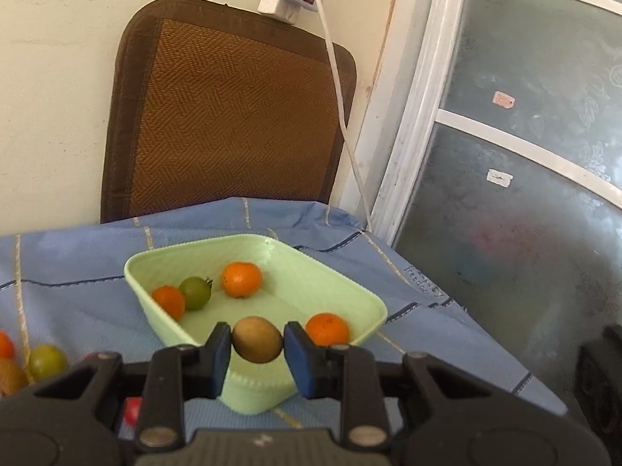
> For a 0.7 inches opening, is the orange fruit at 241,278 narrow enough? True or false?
False
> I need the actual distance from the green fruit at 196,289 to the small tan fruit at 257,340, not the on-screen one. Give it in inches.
7.1
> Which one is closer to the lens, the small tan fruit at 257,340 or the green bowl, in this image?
small tan fruit
